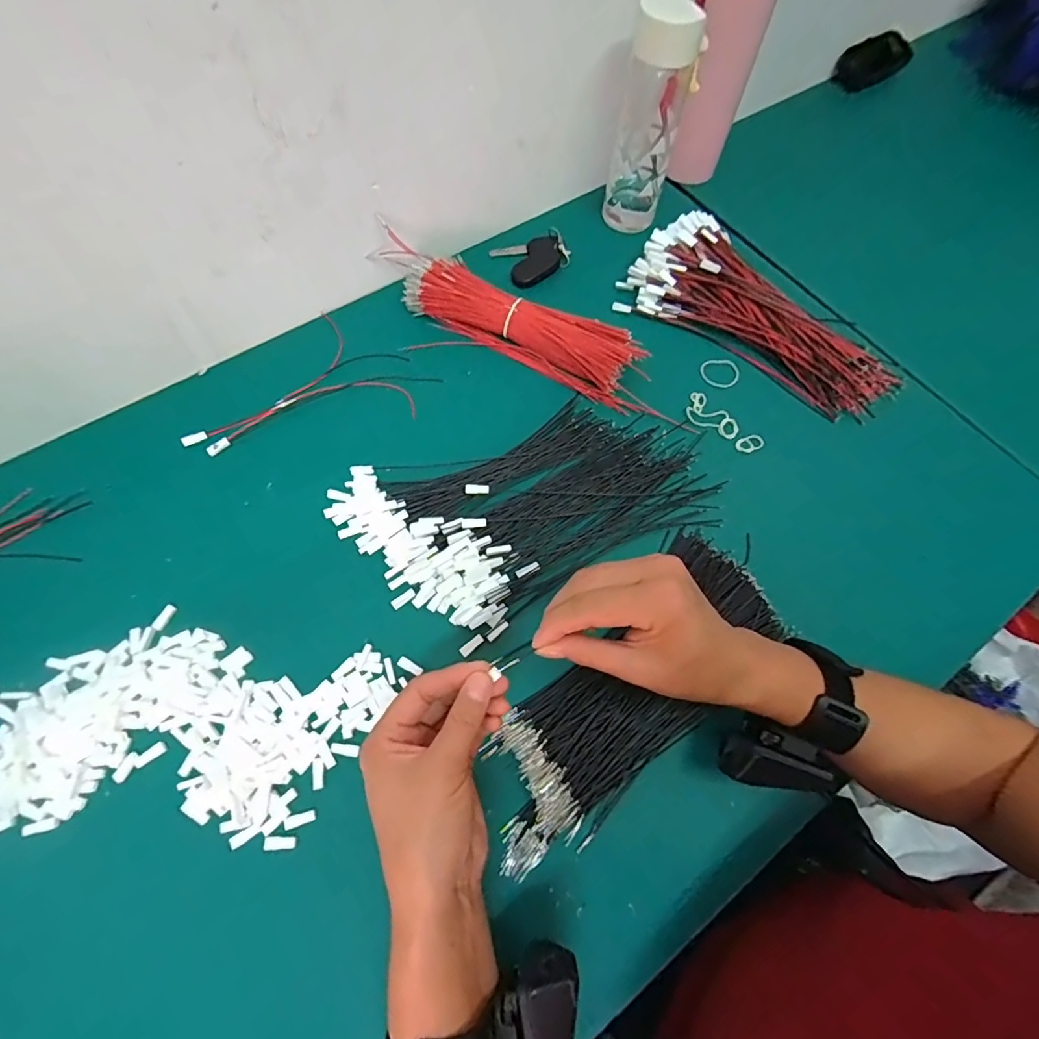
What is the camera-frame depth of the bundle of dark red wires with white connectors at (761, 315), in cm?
51.7
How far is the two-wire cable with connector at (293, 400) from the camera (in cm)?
47.8
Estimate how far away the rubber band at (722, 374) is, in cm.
51.2
